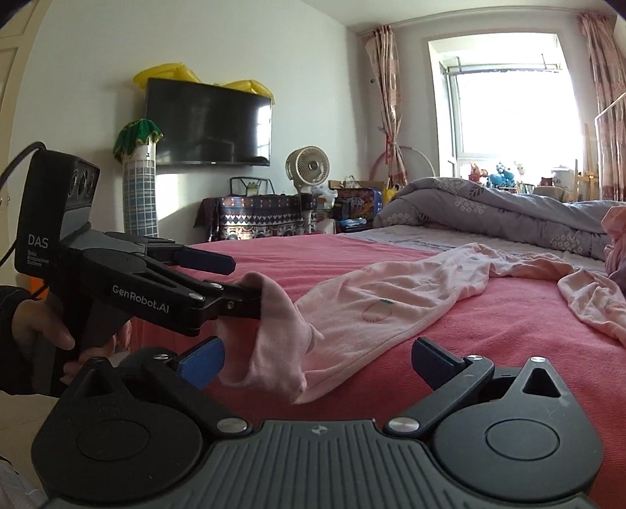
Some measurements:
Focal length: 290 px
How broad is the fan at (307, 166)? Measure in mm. 278
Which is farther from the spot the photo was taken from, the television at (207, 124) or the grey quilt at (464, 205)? television
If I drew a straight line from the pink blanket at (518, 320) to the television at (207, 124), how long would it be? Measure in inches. 70.1
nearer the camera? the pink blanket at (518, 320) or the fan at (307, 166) pink blanket
